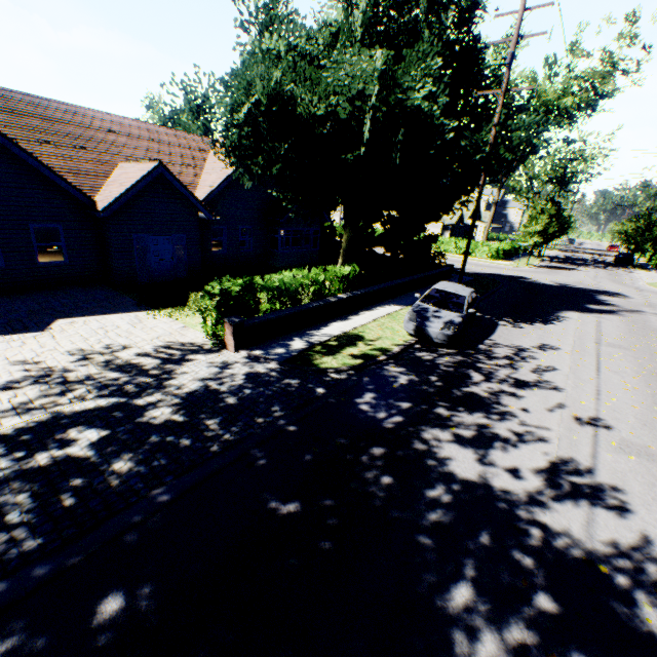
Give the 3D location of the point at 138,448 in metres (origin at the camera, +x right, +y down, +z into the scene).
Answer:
(-3.24, 2.04, 5.60)

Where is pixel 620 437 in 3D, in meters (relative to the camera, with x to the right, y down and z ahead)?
(6.39, 2.39, 7.19)

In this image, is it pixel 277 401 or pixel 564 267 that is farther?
pixel 564 267

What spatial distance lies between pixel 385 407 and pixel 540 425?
347cm

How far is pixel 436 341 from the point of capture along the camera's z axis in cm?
1100

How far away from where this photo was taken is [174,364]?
8.53m

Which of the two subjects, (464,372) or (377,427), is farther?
(464,372)

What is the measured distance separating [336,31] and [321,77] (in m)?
3.93

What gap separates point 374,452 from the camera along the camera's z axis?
6074mm

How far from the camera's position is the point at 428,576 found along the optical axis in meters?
4.07

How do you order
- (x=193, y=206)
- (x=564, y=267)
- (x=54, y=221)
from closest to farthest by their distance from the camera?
1. (x=54, y=221)
2. (x=193, y=206)
3. (x=564, y=267)

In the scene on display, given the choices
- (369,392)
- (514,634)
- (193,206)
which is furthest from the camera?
(193,206)

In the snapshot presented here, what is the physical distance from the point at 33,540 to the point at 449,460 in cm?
618

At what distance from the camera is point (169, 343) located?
9.73 m

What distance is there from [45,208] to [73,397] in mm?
10482

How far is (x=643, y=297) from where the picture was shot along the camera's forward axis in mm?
23422

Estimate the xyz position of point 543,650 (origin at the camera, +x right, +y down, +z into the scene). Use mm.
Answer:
(2274, 3402, 3473)

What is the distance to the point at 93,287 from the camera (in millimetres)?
14273

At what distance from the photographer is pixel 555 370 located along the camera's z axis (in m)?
10.3

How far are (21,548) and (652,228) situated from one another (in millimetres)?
56931

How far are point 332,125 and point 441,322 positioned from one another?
322 inches

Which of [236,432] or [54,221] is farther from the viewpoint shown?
[54,221]

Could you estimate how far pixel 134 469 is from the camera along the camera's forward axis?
17.0ft
